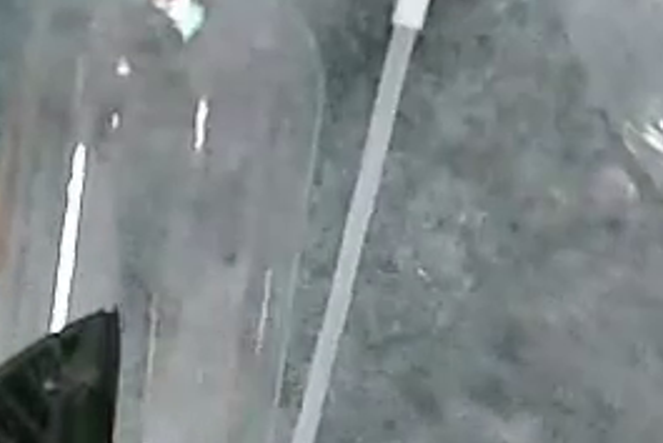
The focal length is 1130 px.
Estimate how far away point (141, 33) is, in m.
0.17
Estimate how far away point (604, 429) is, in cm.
19.0
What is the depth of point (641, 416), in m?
0.19
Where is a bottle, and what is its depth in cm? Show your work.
Position in the image: (163, 121)
Edge pixels: (2, 235), (295, 276)
Apparent size = √((295 − 2)² + (276 − 235)²) = 296 px
Real size ≈ 4.7 cm
Distance = focal length × real size ÷ apparent size = 1130 × 4.7 ÷ 296 = 17.9 cm
